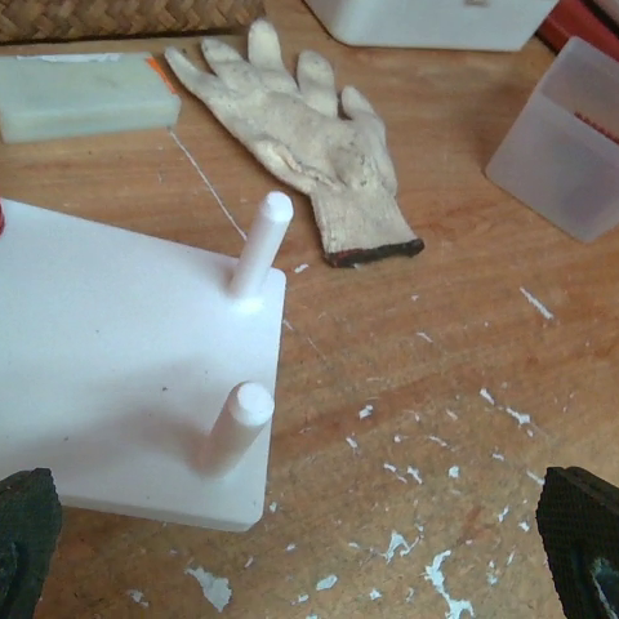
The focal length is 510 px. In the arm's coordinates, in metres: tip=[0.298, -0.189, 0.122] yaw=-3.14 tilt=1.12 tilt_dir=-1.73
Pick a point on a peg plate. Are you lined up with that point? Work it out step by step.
Peg plate: at (66, 348)
Spot straight below the gripper: (207, 584)
Gap right in the picture ≈ -0.066 m
Gap up in the picture ≈ 0.076 m
Picture right, in the arm's axes = (cos(yaw), sin(yaw)) = (cos(-3.14), sin(-3.14)) = (-1.000, -0.002)
Picture up, in the arm's axes = (-sin(yaw), cos(yaw)) = (0.002, -1.000)
Move = gap right * picture right + gap up * picture up = -0.066 * (-1.000, -0.002) + 0.076 * (0.002, -1.000) = (0.066, -0.076) m
New position = tip + move = (0.298, -0.189) + (0.066, -0.076) = (0.364, -0.265) m
Length of the move = sqrt(0.066^2 + (-0.076)^2) = 0.101 m
Lined up (within 0.02 m)? 0.101 >= 0.02, so no
